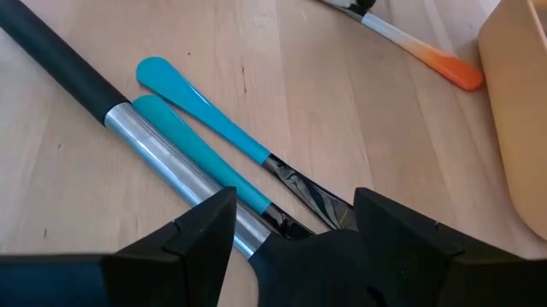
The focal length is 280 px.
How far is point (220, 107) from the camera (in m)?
0.173
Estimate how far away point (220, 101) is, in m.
0.174
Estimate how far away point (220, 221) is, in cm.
8.2
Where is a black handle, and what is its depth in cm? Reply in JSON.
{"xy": [60, 60], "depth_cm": 15.4}
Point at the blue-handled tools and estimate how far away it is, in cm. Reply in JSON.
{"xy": [214, 128], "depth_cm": 16.3}
